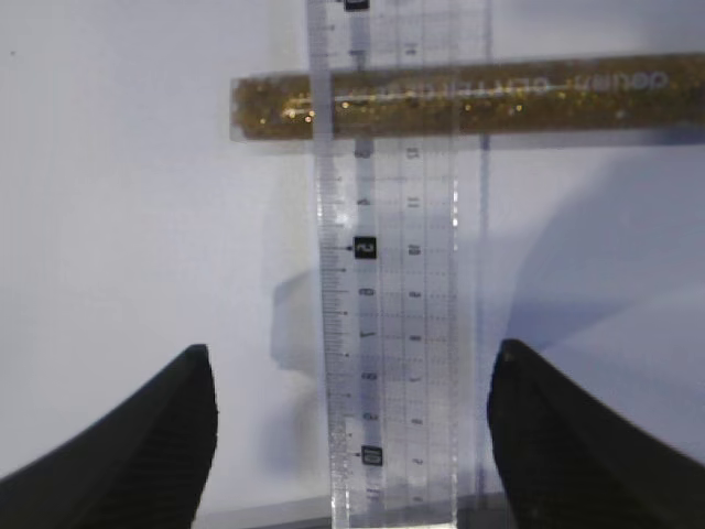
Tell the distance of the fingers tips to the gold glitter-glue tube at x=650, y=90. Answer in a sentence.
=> The distance separating the gold glitter-glue tube at x=650, y=90 from the fingertips is 80 mm.
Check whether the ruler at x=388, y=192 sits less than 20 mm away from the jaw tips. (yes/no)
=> no
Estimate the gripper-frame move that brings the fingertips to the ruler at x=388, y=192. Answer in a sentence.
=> You'd move 9 mm to the right, 36 mm up and 9 mm forward.
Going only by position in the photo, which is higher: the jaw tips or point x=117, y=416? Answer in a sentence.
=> The jaw tips are higher in the photo.
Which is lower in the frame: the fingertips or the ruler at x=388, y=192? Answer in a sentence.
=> The fingertips are lower in the frame.
